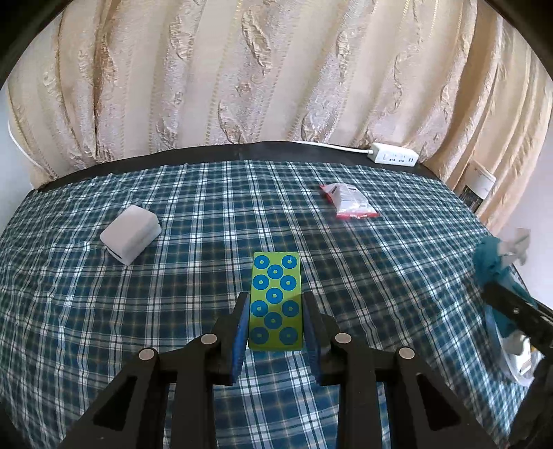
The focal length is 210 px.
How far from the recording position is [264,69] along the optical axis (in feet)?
0.916

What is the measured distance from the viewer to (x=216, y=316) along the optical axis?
0.167m

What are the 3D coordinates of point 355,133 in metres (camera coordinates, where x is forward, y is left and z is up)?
(0.435, -0.183, 0.259)

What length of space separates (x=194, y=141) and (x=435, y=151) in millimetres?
689

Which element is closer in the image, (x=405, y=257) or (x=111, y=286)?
(x=111, y=286)

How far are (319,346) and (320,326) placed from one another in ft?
0.044

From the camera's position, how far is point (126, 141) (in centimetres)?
30.6

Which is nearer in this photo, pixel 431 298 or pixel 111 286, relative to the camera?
pixel 111 286

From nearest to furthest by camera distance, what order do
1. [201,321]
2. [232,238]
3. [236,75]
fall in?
[201,321], [232,238], [236,75]

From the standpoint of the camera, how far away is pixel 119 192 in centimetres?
26.2

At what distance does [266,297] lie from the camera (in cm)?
11.6

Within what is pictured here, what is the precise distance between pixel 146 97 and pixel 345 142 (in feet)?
1.438

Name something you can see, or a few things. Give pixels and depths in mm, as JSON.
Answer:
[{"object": "white box", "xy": [131, 233], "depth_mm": 181}, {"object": "white power strip", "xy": [394, 157], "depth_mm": 463}]

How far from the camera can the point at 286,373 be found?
0.141 metres

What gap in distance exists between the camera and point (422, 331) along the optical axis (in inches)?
6.85

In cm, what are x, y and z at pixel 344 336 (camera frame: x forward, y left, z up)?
(7.9, -2.7, -3.8)

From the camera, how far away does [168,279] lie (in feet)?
0.602

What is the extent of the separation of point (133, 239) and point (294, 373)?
0.195 meters
